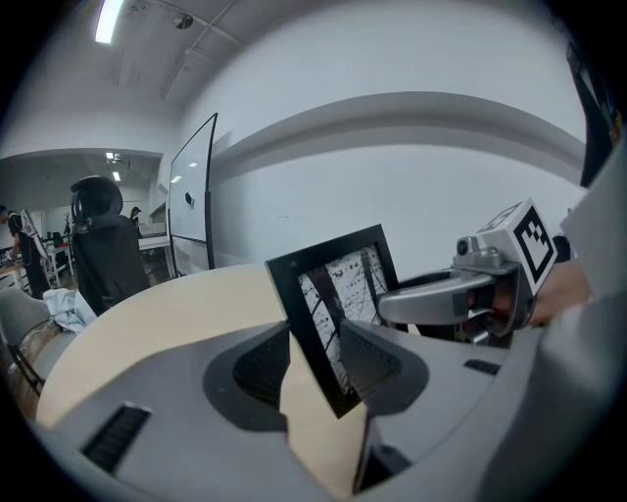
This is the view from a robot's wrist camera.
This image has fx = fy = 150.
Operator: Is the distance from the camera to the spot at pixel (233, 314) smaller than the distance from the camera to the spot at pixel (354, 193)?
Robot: Yes
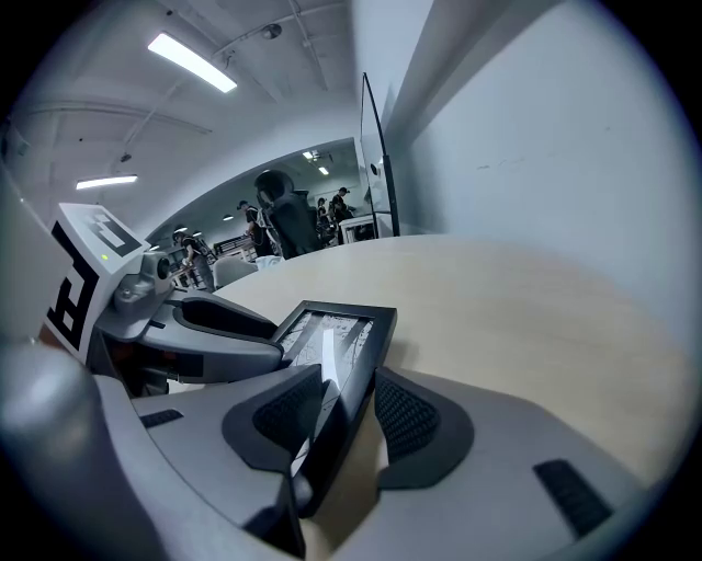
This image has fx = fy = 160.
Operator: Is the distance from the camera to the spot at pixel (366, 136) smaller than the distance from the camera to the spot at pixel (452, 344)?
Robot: No
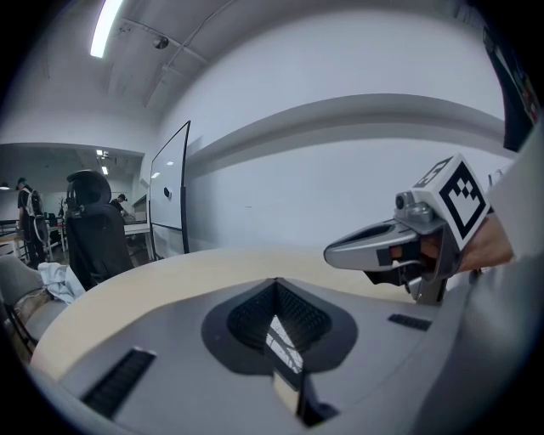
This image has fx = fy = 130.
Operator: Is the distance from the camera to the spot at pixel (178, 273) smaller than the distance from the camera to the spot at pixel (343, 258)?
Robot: No
